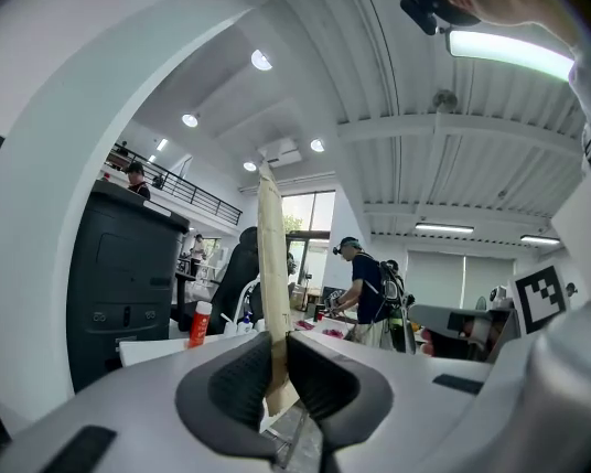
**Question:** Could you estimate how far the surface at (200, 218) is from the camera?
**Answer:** 16.7 ft

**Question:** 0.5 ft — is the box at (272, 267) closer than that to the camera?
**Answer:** yep

